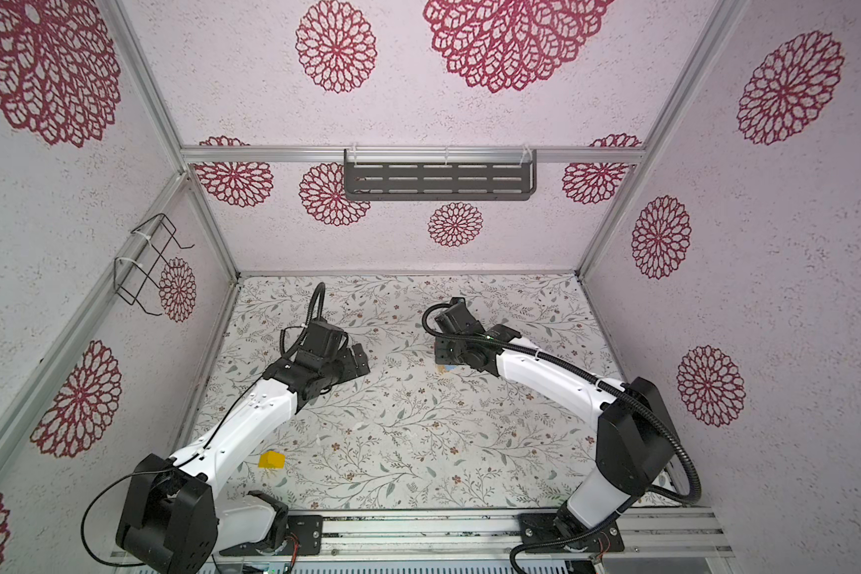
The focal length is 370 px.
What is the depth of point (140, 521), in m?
0.416
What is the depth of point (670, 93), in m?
0.847
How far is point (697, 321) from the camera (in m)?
0.822
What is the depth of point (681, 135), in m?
0.869
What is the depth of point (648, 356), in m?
0.984
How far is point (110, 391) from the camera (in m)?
0.742
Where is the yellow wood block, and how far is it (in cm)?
(271, 459), 84.6 cm
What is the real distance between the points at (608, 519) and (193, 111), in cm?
119.4
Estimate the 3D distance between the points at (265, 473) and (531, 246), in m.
1.013
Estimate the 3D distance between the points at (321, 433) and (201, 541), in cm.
47.2
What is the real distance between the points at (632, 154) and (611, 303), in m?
0.425
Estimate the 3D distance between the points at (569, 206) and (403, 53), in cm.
63.4
